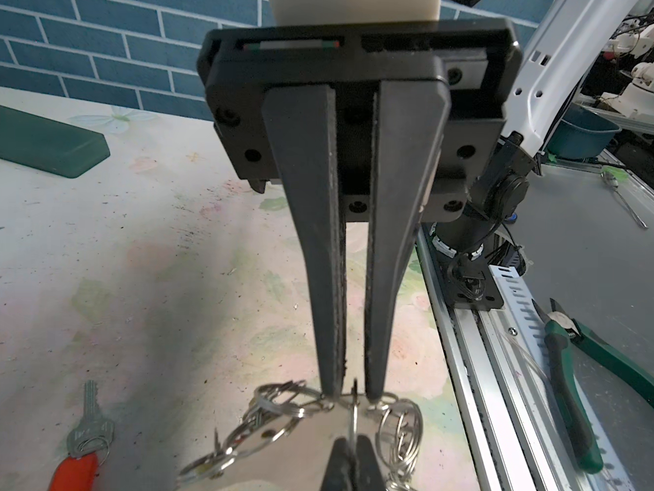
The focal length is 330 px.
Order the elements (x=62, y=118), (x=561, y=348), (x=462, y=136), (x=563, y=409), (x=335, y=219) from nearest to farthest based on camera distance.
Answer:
(x=335, y=219), (x=462, y=136), (x=563, y=409), (x=561, y=348), (x=62, y=118)

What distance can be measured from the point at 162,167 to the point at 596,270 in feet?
2.046

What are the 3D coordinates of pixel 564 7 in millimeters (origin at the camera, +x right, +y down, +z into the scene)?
(200, -185, 272)

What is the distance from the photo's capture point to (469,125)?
9.7 cm

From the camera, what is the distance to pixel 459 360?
0.316 meters

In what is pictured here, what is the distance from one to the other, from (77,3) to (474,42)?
68.0 cm

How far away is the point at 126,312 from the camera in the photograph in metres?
0.308

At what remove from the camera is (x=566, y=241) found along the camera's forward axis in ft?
1.594

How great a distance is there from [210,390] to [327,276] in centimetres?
23.6

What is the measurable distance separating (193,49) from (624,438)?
29.17 inches

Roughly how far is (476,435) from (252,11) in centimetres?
60.9

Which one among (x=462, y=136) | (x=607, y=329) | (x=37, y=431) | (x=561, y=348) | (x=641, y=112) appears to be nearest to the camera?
(x=462, y=136)

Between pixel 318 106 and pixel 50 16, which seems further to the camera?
pixel 50 16

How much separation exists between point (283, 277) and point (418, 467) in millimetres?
208

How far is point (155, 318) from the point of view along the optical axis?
30.7cm

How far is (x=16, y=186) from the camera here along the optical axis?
1.335 ft

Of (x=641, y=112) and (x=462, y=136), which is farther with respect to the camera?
(x=641, y=112)

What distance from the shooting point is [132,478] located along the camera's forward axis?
0.221 m

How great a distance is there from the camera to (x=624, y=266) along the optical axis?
1.515 feet

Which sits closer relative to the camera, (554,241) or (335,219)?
(335,219)

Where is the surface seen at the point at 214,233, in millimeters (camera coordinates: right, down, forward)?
(-128, -11, 395)

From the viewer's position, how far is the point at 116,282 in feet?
1.082

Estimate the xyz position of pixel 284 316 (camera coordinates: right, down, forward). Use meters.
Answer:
(-0.040, 0.066, 0.326)
